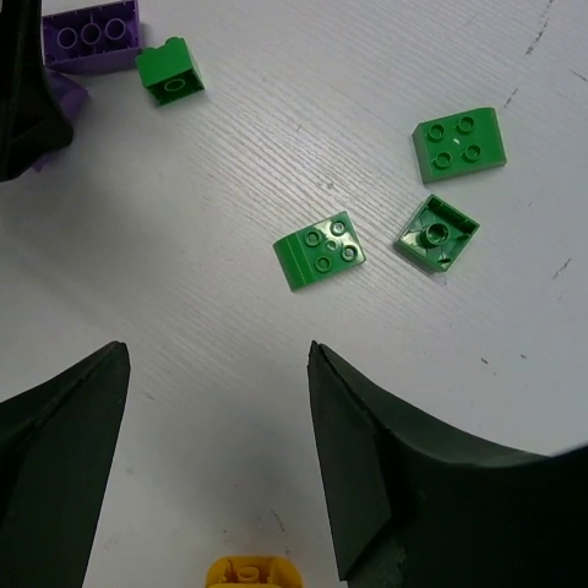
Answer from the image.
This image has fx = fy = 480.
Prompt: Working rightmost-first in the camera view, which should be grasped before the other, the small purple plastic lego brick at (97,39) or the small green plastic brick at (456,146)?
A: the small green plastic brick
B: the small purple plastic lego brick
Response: A

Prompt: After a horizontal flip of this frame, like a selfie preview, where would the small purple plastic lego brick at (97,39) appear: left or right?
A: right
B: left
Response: A

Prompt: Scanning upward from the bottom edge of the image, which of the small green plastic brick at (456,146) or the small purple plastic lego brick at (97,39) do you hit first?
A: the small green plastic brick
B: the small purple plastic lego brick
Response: A

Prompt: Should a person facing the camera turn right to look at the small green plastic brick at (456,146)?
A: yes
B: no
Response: B

